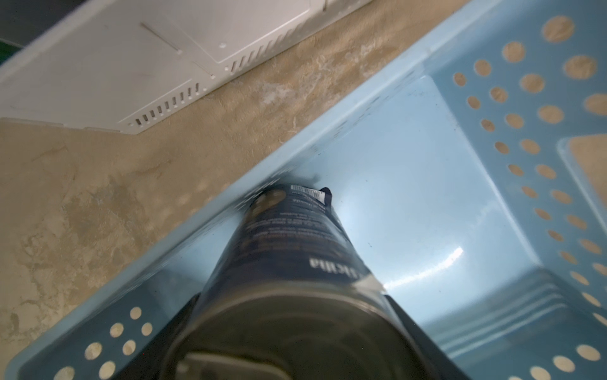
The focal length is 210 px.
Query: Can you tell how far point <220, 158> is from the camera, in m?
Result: 0.162m
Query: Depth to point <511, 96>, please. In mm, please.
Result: 103mm
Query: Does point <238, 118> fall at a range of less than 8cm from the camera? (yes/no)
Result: no
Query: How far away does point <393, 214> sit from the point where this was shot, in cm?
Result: 15.2cm
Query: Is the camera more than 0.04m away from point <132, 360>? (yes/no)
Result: yes
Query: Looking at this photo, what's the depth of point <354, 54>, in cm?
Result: 14.1cm
